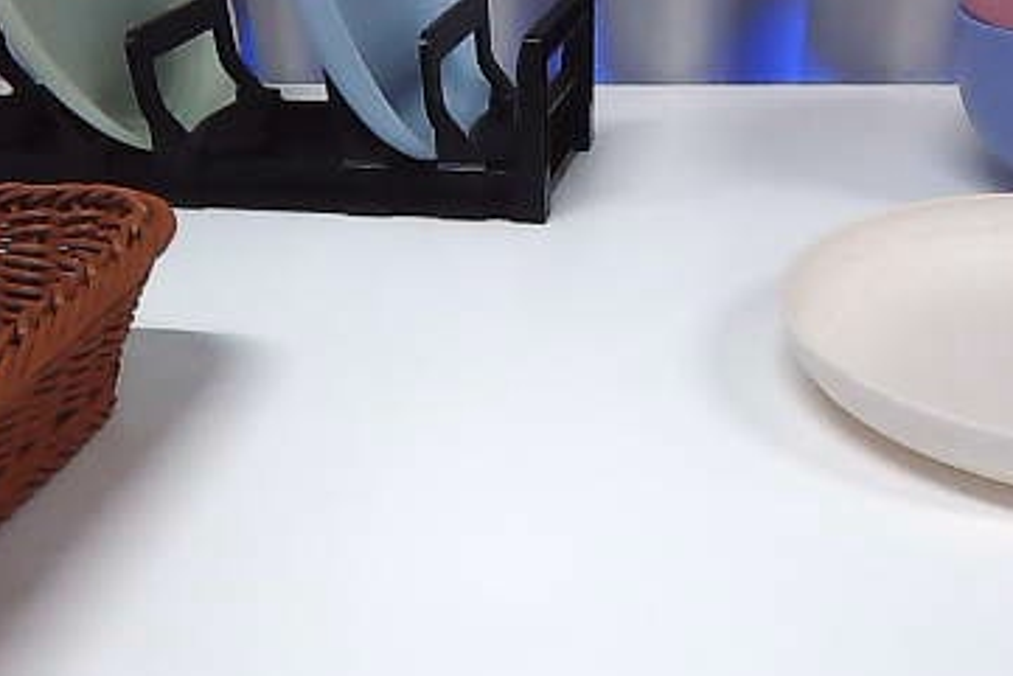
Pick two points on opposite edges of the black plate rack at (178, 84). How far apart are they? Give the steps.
True size ≈ 9.2 cm
Endpoints: (177, 9), (180, 202)
Size in the image = √((180 - 177)² + (202 - 9)²) = 193 px
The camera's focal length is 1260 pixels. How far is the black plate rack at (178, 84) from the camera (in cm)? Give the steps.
Distance = focal length · true size / size in the image = 1260 · 9.2 / 193 = 60.1 cm
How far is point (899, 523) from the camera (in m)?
0.349
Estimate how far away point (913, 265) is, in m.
0.460
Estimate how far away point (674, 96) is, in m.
0.710
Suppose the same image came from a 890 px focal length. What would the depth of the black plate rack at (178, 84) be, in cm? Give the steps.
Distance = focal length · true size / size in the image = 890 · 9.2 / 193 = 42.4 cm
